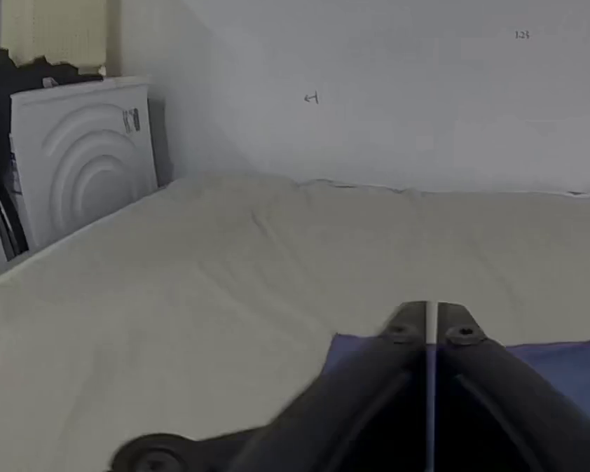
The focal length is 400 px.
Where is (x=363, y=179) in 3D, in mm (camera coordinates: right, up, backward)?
(212, 176, -1235)

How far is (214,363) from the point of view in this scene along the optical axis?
536 millimetres

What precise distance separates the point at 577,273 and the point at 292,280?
1.638 feet

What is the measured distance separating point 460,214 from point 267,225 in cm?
45.5

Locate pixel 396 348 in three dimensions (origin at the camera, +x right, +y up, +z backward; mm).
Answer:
(22, -27, -91)

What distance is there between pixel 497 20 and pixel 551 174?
1.609ft

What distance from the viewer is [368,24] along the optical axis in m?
1.035

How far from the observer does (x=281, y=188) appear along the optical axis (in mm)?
1182

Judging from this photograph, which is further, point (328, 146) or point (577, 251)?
point (328, 146)

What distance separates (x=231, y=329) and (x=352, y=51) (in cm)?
87.7

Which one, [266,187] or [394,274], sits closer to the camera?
[394,274]

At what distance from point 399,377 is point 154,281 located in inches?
27.94

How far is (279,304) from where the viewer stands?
0.643 m

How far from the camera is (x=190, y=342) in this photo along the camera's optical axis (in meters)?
0.578

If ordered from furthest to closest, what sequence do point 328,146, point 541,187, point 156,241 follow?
1. point 328,146
2. point 541,187
3. point 156,241

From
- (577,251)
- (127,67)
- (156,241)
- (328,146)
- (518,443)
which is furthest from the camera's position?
(127,67)

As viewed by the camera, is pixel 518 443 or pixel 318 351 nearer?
pixel 518 443

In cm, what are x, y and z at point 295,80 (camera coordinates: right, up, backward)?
(-1.5, 48.1, -120.3)

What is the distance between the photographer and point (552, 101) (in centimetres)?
89.7

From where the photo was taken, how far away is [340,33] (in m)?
1.083

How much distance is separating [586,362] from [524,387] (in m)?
0.457

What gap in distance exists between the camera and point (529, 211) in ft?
2.788

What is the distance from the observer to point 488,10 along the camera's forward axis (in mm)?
872
